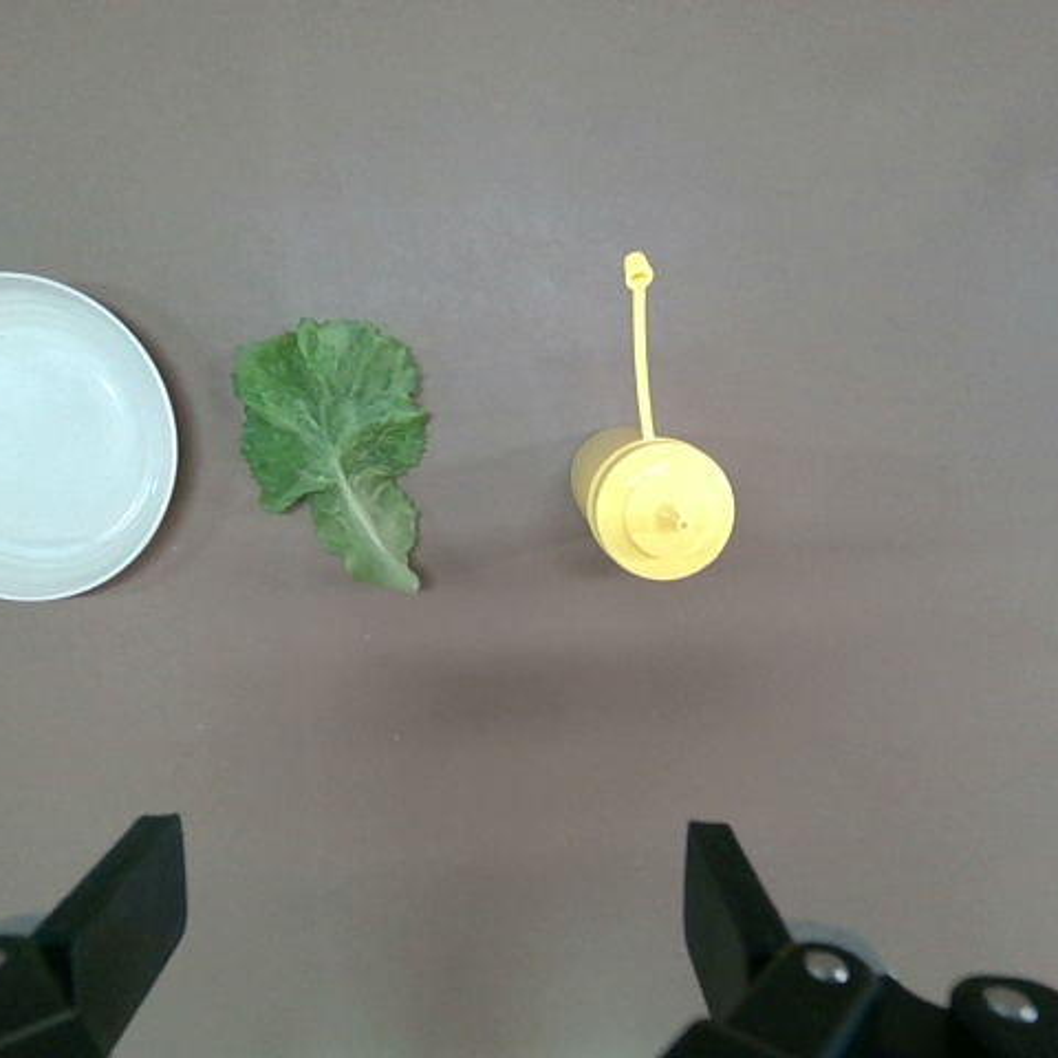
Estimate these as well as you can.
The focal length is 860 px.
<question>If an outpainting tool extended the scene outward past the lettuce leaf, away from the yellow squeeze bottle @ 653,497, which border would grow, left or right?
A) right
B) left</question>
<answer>B)</answer>
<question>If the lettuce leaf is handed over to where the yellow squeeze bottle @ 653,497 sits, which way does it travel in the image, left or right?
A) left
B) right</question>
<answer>B)</answer>
